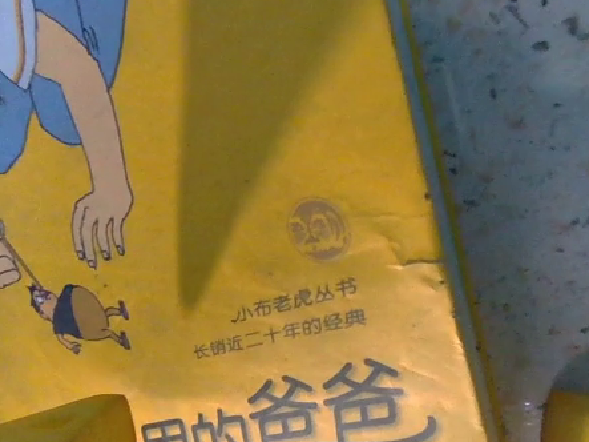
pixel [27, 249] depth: 4.1 inches
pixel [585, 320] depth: 3.2 inches
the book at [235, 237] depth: 3.4 inches
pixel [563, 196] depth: 3.0 inches
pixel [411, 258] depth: 3.0 inches
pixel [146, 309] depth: 3.9 inches
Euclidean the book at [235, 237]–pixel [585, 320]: 2.3 inches
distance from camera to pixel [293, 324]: 3.4 inches
